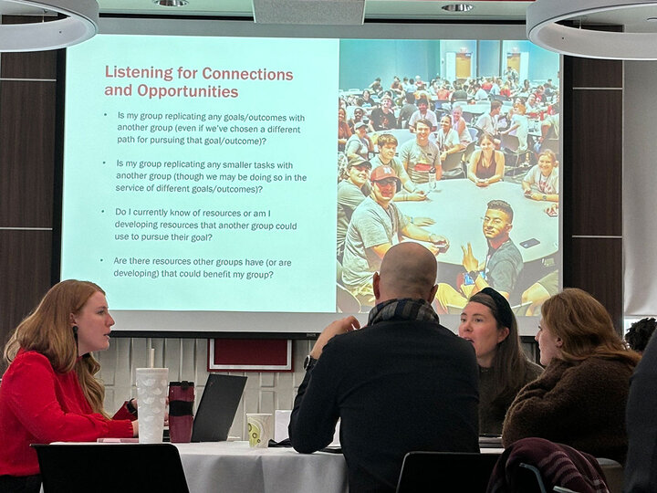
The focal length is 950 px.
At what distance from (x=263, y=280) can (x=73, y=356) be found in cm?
213

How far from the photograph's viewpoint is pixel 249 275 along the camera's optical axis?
566cm

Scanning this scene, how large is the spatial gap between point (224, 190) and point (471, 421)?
123 inches

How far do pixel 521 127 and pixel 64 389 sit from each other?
3299mm

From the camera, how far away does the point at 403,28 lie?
18.9 feet

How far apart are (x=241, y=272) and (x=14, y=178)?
1.49 meters

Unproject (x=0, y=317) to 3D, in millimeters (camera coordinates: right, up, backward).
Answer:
(-1960, -423, -5660)

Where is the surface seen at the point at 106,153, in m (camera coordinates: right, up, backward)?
(-1.34, 0.56, -5.71)

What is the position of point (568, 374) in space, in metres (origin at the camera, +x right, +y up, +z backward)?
(0.81, -0.43, -3.18)

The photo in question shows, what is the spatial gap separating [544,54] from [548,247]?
1176 mm

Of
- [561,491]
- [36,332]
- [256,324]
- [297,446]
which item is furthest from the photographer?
[256,324]

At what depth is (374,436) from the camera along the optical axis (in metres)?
2.80

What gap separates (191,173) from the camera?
572 centimetres

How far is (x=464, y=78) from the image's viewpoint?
19.0 ft

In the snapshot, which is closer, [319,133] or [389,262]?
[389,262]

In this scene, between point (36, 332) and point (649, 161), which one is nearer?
point (36, 332)

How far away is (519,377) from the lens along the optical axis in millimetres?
4332

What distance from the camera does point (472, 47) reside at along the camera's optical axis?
227 inches

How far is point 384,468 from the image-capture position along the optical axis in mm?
2787

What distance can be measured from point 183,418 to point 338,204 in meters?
2.59

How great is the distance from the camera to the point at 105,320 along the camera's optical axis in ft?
12.6

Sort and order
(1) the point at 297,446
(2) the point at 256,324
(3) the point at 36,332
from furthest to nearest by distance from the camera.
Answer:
(2) the point at 256,324 → (3) the point at 36,332 → (1) the point at 297,446

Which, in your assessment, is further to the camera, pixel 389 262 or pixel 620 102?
pixel 620 102
